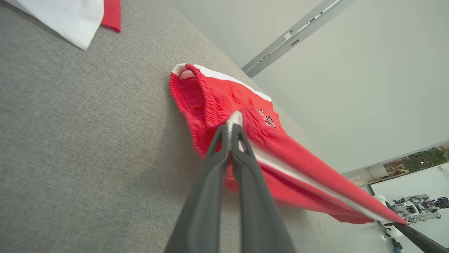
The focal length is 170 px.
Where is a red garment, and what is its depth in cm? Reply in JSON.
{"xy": [111, 20], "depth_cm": 19.8}
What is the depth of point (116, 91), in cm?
17.4
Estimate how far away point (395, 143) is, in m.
1.06
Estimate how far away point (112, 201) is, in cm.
13.7
